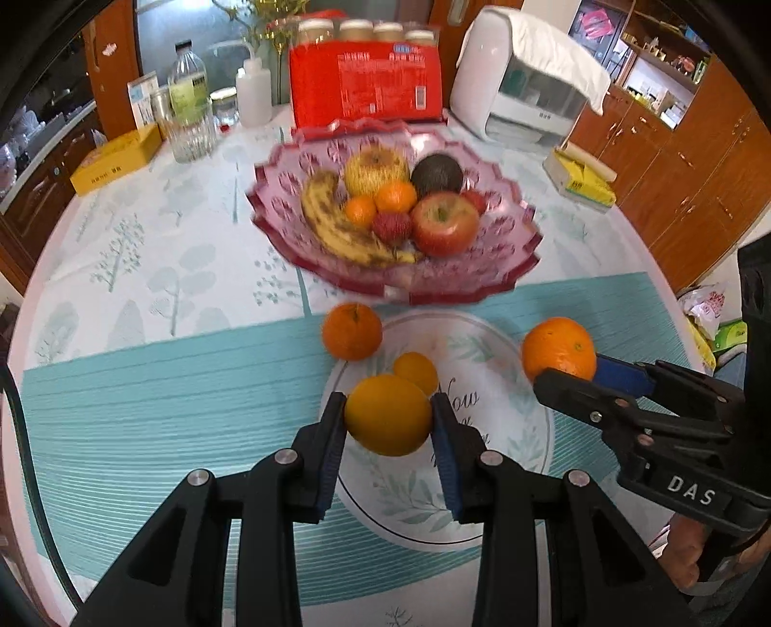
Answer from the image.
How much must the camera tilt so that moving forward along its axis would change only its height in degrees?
32°.
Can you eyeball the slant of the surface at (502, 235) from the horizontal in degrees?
46°.
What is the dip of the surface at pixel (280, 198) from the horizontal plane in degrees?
47°.
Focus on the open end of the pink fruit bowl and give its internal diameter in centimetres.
26.0 centimeters.
